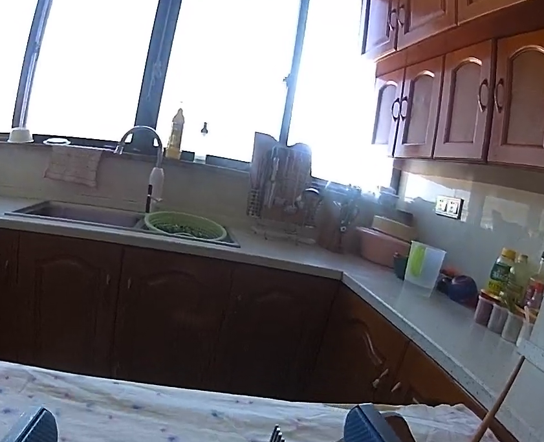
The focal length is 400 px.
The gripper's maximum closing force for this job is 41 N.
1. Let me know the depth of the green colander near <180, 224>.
143.8cm or so.
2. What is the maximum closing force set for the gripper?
The maximum closing force is 41 N.
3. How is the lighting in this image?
Strongly backlit, with overexposed windows
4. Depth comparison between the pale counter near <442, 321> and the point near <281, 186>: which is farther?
That would be the point near <281, 186>.
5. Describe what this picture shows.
It shows a kitchen corner with dark wooden cabinets, a pale counter, a sink under bright windows, and a patterned cloth-covered surface in the foreground.
